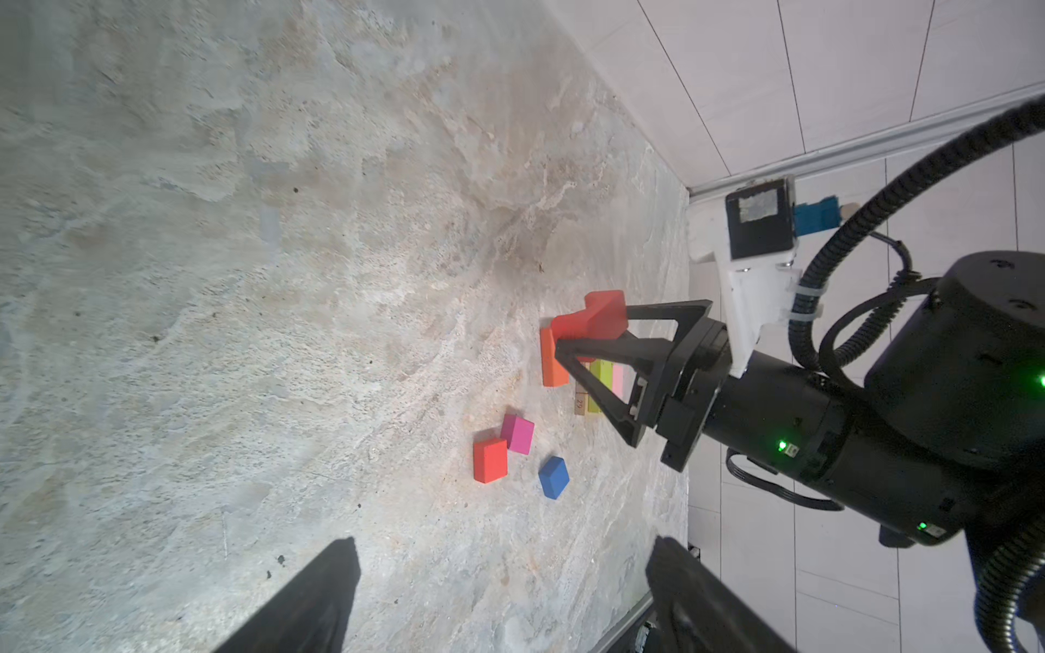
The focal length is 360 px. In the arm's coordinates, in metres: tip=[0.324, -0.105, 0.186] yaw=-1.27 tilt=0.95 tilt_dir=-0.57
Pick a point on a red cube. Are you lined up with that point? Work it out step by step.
Red cube: pixel (491, 450)
Spot straight below the gripper: (277, 461)
Offset right in the image: about 0.162 m
Offset up in the image: about -0.014 m, after correcting for the viewing angle (in raw pixels, the point is above the landing spot)
Image right, in the arm's axes = (cos(yaw), sin(yaw)) = (cos(-1.27), sin(-1.27)) = (0.296, -0.955)
Image up, in the arm's axes = (-sin(yaw), cos(yaw)) = (0.955, 0.296)
Move = offset right * image right + offset up * image up = 0.162 * (0.296, -0.955) + (-0.014) * (0.955, 0.296) = (0.035, -0.159) m
Target = tip + move = (0.324, -0.105) + (0.035, -0.159) = (0.359, -0.264) m
Distance to move = sqrt(0.035^2 + (-0.159)^2) = 0.163 m
Lined up (within 0.02 m)? 0.163 >= 0.02, so no
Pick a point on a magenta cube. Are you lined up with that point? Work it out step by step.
Magenta cube: pixel (517, 429)
Spot straight below the gripper: (277, 461)
Offset right in the image: about 0.196 m
Offset up in the image: about -0.001 m
Image right, in the arm's axes = (cos(yaw), sin(yaw)) = (cos(-1.27), sin(-1.27)) = (0.296, -0.955)
Image up, in the arm's axes = (-sin(yaw), cos(yaw)) = (0.955, 0.296)
Move = offset right * image right + offset up * image up = 0.196 * (0.296, -0.955) + (-0.001) * (0.955, 0.296) = (0.057, -0.187) m
Target = tip + move = (0.324, -0.105) + (0.057, -0.187) = (0.381, -0.292) m
Distance to move = sqrt(0.057^2 + (-0.187)^2) = 0.195 m
Lined up (within 0.02 m)? 0.195 >= 0.02, so no
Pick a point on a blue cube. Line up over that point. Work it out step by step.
Blue cube: pixel (553, 474)
Spot straight below the gripper: (277, 461)
Offset right in the image: about 0.258 m
Offset up in the image: about -0.052 m
Image right, in the arm's axes = (cos(yaw), sin(yaw)) = (cos(-1.27), sin(-1.27)) = (0.296, -0.955)
Image up, in the arm's axes = (-sin(yaw), cos(yaw)) = (0.955, 0.296)
Move = offset right * image right + offset up * image up = 0.258 * (0.296, -0.955) + (-0.052) * (0.955, 0.296) = (0.027, -0.262) m
Target = tip + move = (0.324, -0.105) + (0.027, -0.262) = (0.351, -0.367) m
Distance to move = sqrt(0.027^2 + (-0.262)^2) = 0.263 m
Already lined up (within 0.02 m)? 0.263 >= 0.02, so no
